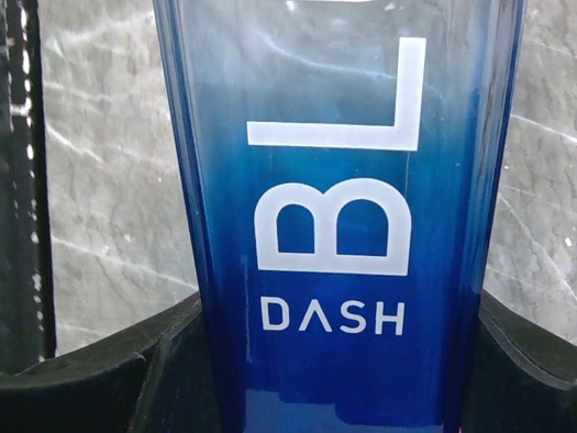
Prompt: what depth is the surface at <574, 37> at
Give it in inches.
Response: 8.6 in

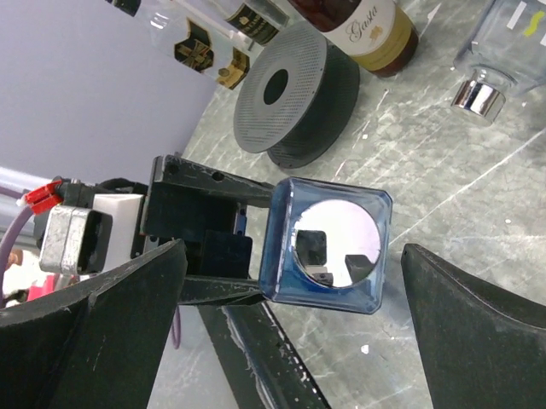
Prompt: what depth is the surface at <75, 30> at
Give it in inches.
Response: 28.4 in

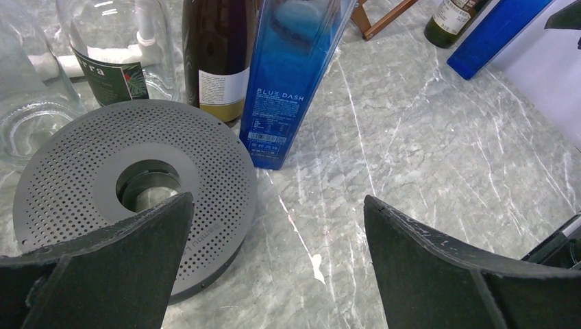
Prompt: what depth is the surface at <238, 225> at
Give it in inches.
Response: 10.6 in

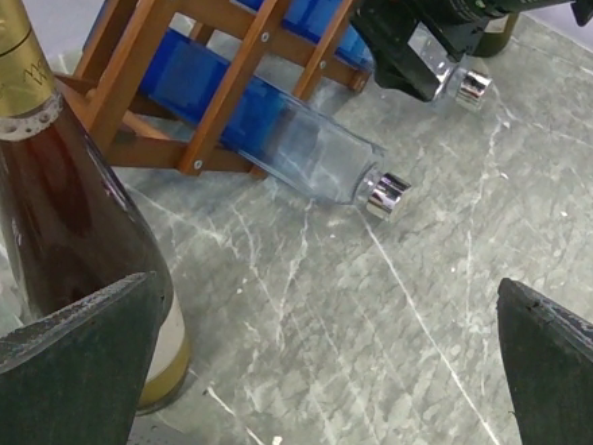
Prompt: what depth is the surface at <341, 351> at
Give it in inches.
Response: 17.4 in

